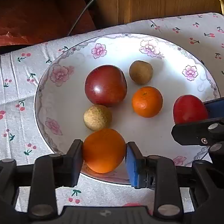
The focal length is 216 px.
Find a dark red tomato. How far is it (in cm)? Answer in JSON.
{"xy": [105, 85], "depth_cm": 20.1}
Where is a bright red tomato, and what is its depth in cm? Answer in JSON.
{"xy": [188, 109], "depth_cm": 16.4}
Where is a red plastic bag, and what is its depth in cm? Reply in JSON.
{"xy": [16, 16], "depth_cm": 28.6}
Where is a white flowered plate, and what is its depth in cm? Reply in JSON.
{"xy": [57, 74], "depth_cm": 23.2}
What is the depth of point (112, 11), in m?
0.359
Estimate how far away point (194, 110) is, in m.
0.163
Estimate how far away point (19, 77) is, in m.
0.256
